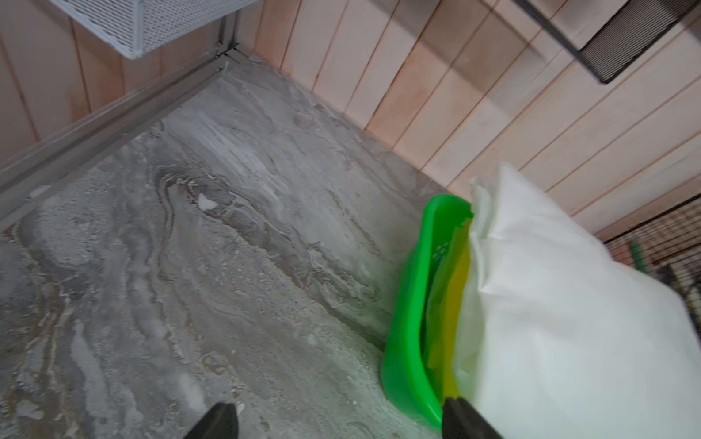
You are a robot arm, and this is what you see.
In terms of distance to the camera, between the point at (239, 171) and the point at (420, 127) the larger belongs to the point at (420, 127).
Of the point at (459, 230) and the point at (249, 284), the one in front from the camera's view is the point at (249, 284).
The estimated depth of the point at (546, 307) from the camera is 25.0 cm.
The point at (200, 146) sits 35.9 cm from the camera.
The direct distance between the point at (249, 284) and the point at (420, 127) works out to 41.7 cm.
